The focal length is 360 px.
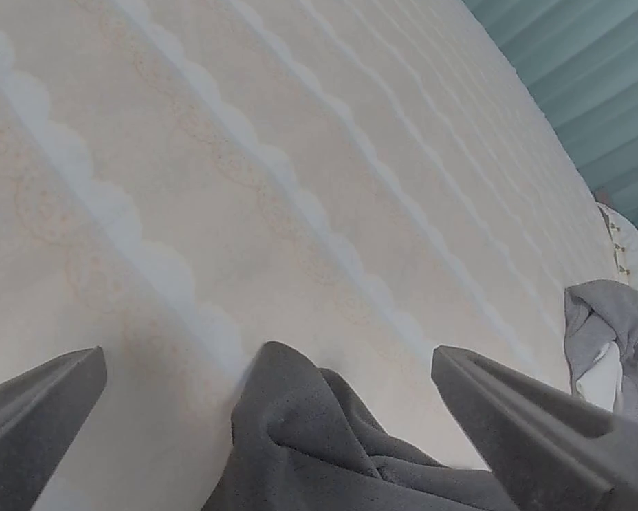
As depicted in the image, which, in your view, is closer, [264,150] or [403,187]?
[264,150]

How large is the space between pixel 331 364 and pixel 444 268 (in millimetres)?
123

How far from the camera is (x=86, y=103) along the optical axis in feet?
0.37

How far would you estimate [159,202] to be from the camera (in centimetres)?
12.5

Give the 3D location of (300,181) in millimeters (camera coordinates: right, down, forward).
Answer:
(-9, -37, 177)

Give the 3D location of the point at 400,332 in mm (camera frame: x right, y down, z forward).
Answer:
(44, 42, 195)

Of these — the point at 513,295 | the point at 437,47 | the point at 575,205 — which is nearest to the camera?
the point at 513,295

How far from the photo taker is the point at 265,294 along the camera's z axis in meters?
0.15

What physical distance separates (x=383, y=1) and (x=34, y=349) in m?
0.47

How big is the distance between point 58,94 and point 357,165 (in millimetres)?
165

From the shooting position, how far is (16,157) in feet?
0.30

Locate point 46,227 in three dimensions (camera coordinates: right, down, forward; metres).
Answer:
(-0.087, -0.006, 0.095)

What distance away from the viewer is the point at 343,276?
0.18 metres

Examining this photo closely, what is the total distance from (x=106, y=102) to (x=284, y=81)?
10.8 centimetres

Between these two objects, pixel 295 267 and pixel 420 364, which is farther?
pixel 420 364

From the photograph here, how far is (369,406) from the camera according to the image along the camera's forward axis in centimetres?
16.6

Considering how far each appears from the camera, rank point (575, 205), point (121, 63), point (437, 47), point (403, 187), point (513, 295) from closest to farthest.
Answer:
point (121, 63), point (403, 187), point (513, 295), point (437, 47), point (575, 205)

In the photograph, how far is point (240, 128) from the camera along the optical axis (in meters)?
0.16

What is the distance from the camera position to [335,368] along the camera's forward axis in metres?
0.16

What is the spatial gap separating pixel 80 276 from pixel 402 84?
0.981 feet

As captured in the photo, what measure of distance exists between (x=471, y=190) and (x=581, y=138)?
1369 millimetres

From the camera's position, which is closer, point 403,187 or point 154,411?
point 154,411

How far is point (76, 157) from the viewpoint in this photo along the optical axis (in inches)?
4.18
